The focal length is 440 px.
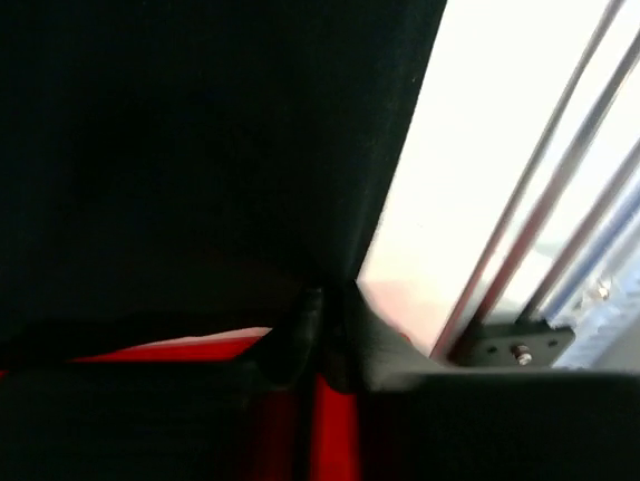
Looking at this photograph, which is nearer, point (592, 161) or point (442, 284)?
point (592, 161)

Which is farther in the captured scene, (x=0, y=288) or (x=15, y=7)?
(x=0, y=288)

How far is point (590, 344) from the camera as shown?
27.5 cm

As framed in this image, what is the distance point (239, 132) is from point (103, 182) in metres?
0.045

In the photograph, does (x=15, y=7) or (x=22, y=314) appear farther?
(x=22, y=314)

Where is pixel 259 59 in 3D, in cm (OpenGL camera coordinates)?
(-1.6, 4.8, -11.6)

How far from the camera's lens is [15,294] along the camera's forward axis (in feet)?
0.513

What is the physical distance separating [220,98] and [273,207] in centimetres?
4.2

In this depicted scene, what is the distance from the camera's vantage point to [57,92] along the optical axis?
114 millimetres

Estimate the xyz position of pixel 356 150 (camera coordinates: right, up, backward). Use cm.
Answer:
(1.2, 2.9, -14.0)

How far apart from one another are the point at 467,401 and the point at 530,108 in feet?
0.462

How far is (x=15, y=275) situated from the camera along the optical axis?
0.151 metres

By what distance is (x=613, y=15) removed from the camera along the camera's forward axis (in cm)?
12.7

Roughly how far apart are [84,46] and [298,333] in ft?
0.286

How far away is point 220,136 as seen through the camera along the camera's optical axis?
0.130 m

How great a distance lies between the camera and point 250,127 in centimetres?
13.0

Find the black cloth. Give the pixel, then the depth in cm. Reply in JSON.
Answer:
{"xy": [186, 130], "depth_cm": 12.7}

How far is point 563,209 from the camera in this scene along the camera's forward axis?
184 mm
